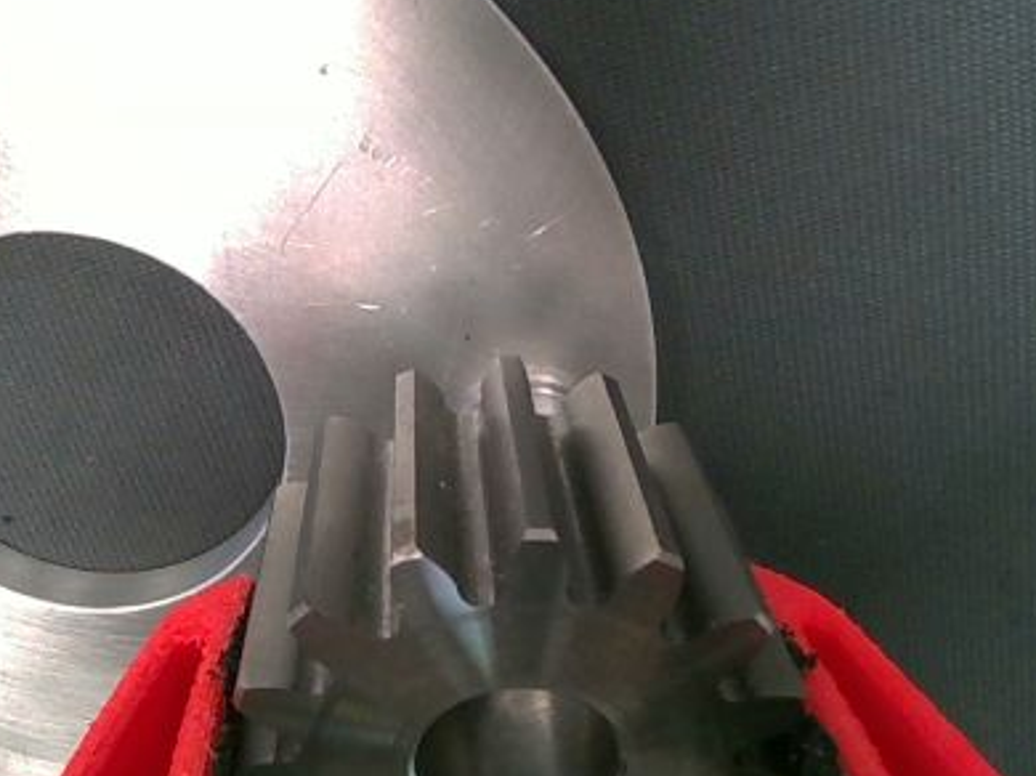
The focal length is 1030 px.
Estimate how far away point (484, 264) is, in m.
0.114
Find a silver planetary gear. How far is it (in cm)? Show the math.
Position in the image: (519, 673)
Edges: (255, 604), (798, 706)
Span in the image = sqrt((798 - 255)**2 + (706 - 604)**2) = 552 px
True span ~ 4.1 cm
Distance = focal length * true span / span in the image = 1030 * 4.1 / 552 = 7.7 cm
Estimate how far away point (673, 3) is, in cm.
10.8
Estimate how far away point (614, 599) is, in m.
0.070
